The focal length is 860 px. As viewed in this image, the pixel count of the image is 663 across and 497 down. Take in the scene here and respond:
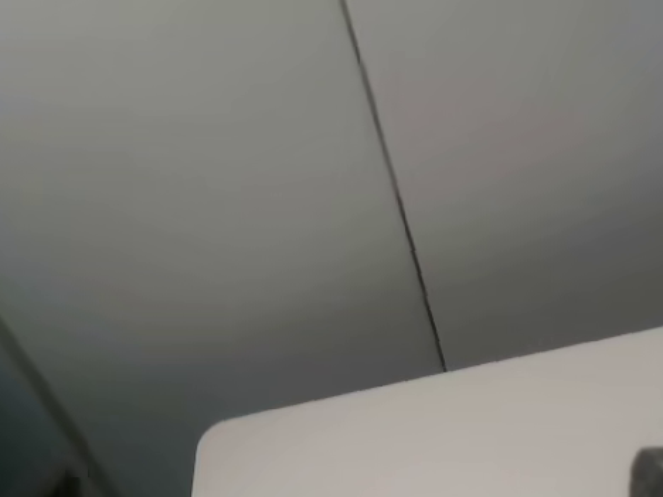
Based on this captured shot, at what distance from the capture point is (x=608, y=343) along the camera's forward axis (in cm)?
78.9

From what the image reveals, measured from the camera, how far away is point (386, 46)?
74.5 centimetres

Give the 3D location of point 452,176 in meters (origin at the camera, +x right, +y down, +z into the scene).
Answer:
(0.115, -0.069, 0.823)

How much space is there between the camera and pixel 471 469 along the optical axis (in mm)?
702

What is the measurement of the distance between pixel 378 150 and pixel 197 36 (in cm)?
19.4

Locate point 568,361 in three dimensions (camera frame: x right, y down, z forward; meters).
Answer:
(0.212, 0.102, 0.778)

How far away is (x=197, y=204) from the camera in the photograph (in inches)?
32.69

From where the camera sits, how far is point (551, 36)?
749mm

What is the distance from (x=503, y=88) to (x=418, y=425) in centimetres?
30.7

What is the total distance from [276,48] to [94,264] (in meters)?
0.30

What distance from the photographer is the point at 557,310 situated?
91.6cm

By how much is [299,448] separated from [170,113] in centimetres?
32.0

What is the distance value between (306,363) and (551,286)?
0.27m

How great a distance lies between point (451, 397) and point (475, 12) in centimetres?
33.4

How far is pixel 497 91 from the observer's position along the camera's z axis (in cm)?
77.5

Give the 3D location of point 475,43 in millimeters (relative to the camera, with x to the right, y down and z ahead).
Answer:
(123, -176, 748)

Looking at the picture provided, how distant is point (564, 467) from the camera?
2.244 ft

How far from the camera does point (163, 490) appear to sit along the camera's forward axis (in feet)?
3.47
